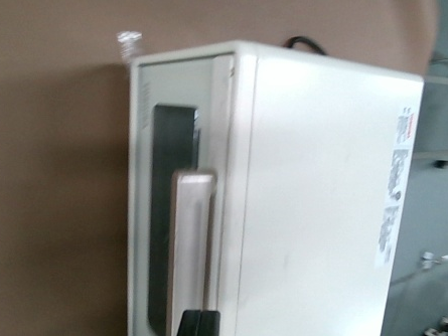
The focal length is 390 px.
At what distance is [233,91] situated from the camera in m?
0.241

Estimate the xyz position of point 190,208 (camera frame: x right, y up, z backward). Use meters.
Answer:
(-0.022, -0.027, -0.253)

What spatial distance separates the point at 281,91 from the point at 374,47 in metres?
0.445

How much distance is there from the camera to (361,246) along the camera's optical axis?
331 mm

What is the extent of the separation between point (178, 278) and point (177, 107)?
0.431ft

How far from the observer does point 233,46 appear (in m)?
0.240

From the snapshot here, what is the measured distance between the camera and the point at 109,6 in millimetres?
388

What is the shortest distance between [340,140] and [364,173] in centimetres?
4.4

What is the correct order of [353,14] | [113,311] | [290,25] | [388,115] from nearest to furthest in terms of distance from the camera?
[388,115]
[113,311]
[290,25]
[353,14]

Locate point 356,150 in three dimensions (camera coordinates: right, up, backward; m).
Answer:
(0.105, 0.014, -0.306)

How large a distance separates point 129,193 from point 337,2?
1.307 feet

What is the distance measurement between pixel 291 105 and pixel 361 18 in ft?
1.359

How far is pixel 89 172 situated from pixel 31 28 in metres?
0.141

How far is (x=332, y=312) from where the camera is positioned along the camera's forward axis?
32.5 centimetres

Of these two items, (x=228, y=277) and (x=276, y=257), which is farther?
(x=276, y=257)

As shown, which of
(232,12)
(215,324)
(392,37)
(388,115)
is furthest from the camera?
(392,37)

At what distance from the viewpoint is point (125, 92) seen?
40.9 centimetres

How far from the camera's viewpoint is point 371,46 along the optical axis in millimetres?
617

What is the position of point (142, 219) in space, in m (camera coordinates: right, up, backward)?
(-0.080, -0.052, -0.382)

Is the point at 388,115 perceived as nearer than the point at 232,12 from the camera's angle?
Yes

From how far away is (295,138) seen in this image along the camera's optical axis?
0.267 meters

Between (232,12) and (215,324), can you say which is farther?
(232,12)

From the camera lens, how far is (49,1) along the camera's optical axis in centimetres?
35.8
